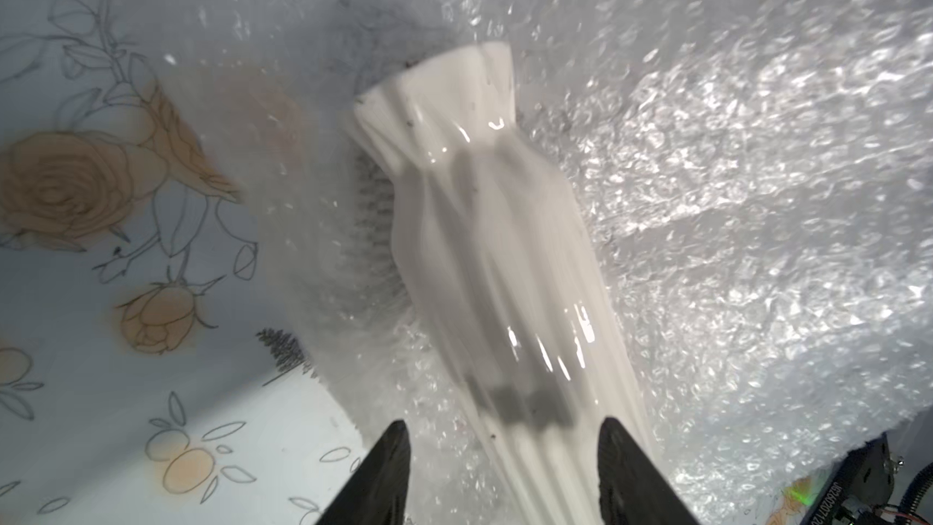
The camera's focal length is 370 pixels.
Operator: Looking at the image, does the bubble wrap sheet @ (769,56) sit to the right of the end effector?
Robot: Yes.
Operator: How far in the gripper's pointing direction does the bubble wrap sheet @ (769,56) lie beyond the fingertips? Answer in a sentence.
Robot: The bubble wrap sheet @ (769,56) lies ahead of the gripper tips, along the gripper axis, by 5.6 centimeters.
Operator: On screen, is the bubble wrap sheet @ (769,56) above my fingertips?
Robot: Yes.
